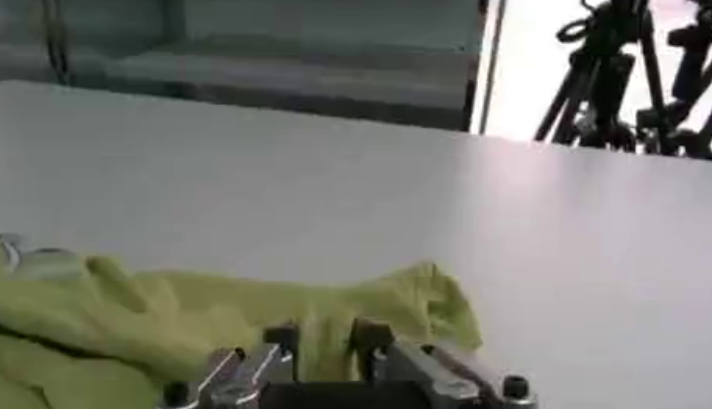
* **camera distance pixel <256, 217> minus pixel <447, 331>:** 0.13 m.
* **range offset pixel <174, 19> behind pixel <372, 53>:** 0.21 m.
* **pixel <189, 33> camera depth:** 1.55 m.
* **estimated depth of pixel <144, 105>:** 0.71 m.
